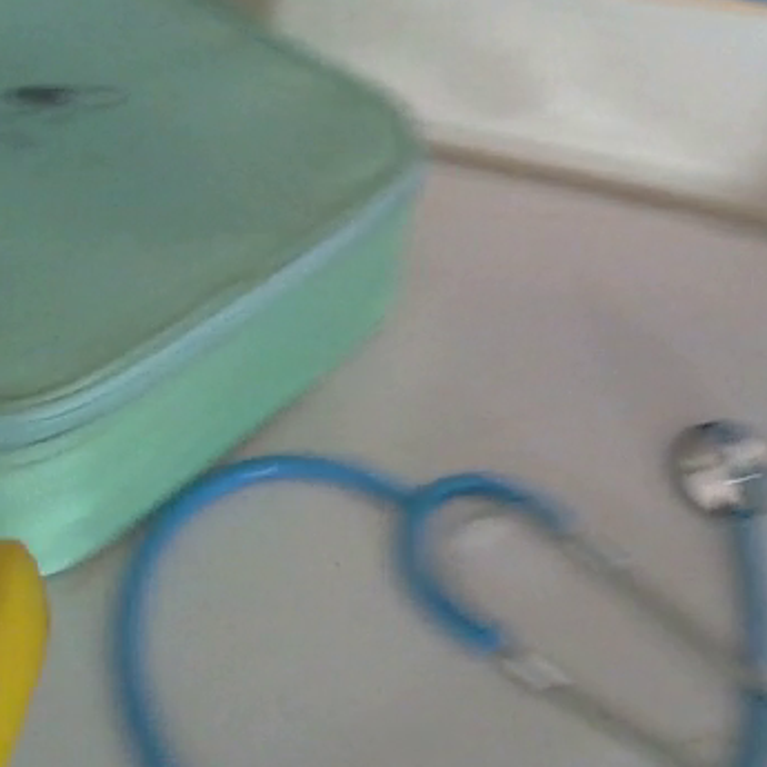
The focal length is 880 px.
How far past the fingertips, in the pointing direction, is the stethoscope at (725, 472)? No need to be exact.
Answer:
23 cm
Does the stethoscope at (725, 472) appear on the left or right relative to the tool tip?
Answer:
Right
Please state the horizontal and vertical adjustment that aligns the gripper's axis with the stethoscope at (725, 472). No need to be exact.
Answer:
Right 11 cm and down 18 cm
